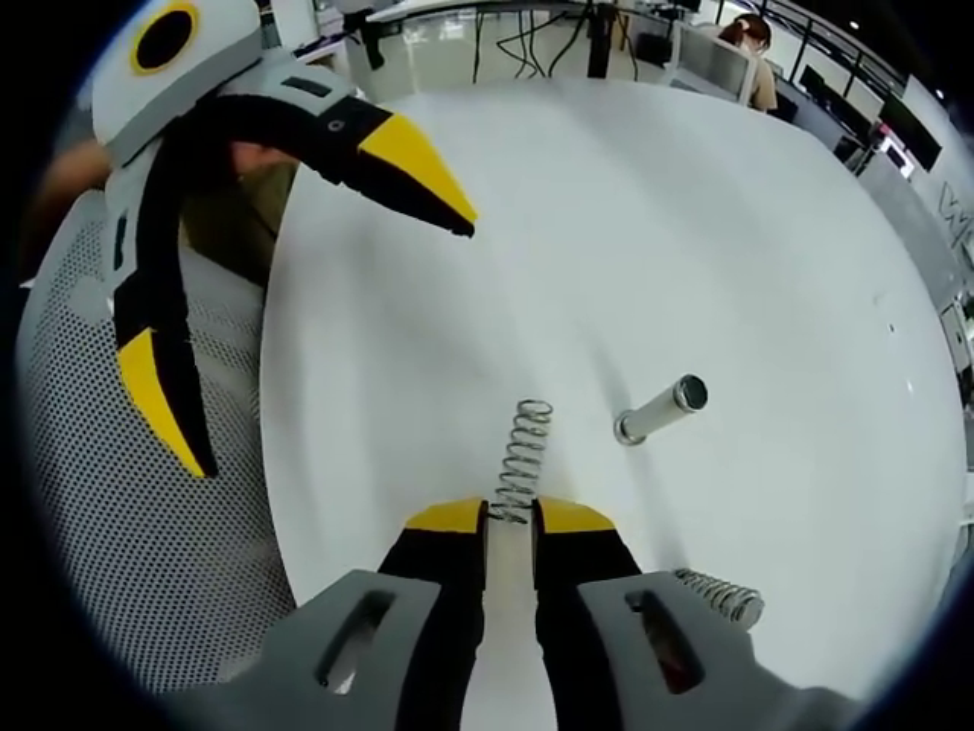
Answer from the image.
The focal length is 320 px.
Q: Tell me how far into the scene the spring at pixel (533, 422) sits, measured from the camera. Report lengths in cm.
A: About 13.6 centimetres.
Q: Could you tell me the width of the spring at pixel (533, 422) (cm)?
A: About 1.5 centimetres, judging by the image.
